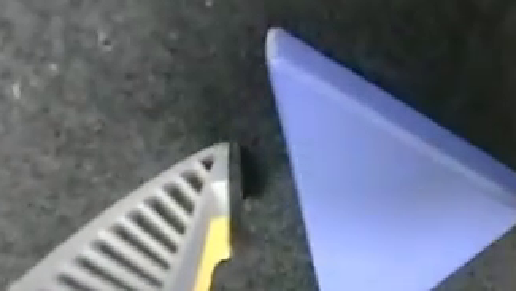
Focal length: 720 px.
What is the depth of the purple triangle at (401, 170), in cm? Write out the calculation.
True size: about 2.8 cm
Edges: (297, 195), (483, 152)
Size in the image = sqrt((483 - 297)^2 + (195 - 152)^2) = 191 px
Depth = focal length * true size / size in the image = 720 * 2.8 / 191 = 10.6 cm
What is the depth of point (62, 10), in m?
0.096
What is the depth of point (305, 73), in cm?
9.7
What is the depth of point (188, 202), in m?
0.103
